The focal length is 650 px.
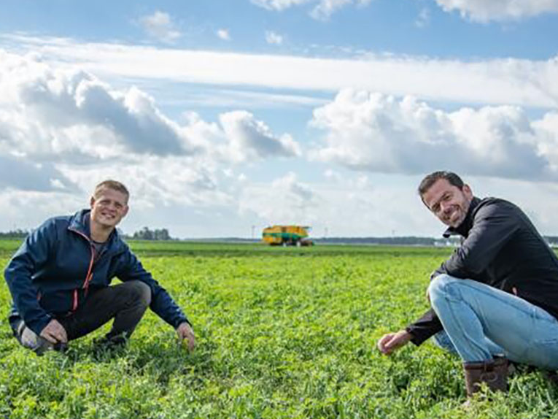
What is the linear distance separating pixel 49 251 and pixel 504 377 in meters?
4.56

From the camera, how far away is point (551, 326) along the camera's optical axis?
5177mm

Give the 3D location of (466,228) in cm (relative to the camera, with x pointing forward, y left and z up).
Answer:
(564, -161, -16)

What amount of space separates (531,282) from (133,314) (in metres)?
4.26

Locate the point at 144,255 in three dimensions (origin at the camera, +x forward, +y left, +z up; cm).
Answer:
(4624, 952, -330)

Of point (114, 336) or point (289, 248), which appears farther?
point (289, 248)

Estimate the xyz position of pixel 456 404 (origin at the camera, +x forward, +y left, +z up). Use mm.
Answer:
(5355, -1458, -1606)

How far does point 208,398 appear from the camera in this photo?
215 inches

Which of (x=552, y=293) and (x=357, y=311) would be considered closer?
(x=552, y=293)

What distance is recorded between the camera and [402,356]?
6657mm

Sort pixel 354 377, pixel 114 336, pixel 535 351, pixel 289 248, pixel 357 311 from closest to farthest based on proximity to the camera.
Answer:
pixel 535 351
pixel 354 377
pixel 114 336
pixel 357 311
pixel 289 248

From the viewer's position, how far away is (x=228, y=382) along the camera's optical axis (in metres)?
6.05

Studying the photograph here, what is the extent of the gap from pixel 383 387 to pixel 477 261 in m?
1.45

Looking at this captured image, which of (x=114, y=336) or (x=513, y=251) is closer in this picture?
(x=513, y=251)

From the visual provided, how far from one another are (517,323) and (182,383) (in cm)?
293

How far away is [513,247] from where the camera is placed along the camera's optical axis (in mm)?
5289

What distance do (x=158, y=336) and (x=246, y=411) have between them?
3462 millimetres

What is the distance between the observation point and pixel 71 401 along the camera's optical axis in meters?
4.90

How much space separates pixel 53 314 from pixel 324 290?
8.40 m

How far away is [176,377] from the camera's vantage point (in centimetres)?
592

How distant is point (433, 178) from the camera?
5.51m

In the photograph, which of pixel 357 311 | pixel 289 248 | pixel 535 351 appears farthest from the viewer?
pixel 289 248

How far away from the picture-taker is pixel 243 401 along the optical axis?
4940 mm
